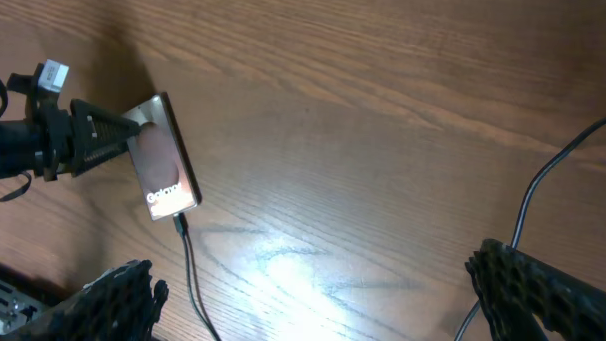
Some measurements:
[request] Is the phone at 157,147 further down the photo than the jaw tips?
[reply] no
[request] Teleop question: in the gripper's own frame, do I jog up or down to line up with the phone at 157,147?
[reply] down
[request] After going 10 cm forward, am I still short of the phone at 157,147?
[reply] yes
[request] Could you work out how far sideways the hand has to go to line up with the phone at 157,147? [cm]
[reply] left: 20
